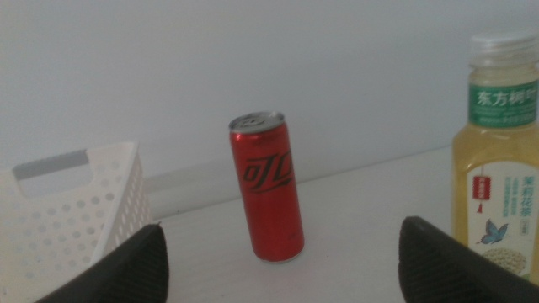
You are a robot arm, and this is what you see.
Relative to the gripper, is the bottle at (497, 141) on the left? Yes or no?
no

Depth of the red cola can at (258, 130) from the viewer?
34.3 cm

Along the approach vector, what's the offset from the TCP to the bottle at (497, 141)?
13.1 cm

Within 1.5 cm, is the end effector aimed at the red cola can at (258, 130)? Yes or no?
no

